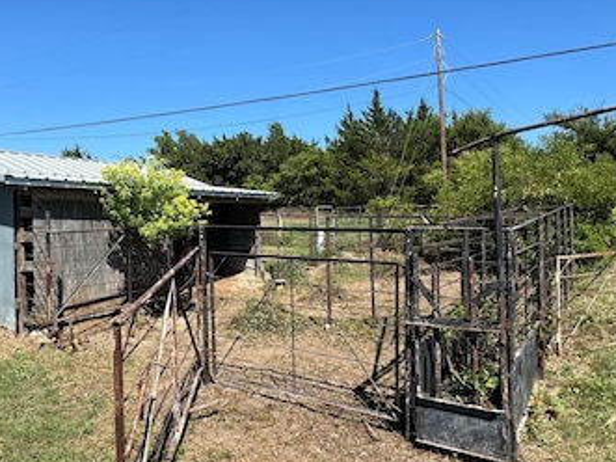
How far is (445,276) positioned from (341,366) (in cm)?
825

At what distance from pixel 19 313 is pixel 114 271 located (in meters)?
2.06

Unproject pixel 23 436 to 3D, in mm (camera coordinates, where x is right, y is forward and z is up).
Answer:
(-2725, 4810, -1961)

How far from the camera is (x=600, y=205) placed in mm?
13308

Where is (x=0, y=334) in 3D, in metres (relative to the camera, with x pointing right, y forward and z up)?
(-5.11, 8.33, -1.72)

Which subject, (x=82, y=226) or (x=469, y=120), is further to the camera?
(x=469, y=120)

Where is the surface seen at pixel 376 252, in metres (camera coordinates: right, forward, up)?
(2.32, 18.13, -0.75)

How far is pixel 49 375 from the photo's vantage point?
21.4ft

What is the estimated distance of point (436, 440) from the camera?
4.61 meters

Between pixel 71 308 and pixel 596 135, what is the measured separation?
1066 inches

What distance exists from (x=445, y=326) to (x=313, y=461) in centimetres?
161

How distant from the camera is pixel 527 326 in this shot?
18.3ft

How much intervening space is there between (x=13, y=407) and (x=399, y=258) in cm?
1255

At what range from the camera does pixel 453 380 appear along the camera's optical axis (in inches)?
193

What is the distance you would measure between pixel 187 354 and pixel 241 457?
9.47 feet

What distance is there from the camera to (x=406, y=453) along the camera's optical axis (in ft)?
15.1

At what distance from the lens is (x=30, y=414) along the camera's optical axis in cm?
530

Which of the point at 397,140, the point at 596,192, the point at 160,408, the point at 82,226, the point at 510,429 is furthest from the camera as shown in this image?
the point at 397,140

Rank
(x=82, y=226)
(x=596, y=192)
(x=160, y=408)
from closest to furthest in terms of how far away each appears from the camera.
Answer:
(x=160, y=408) → (x=82, y=226) → (x=596, y=192)

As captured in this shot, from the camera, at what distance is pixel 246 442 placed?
4795 mm

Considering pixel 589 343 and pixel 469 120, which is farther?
pixel 469 120

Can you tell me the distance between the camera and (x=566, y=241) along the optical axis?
1118 centimetres

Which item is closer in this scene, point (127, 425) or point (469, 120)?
point (127, 425)
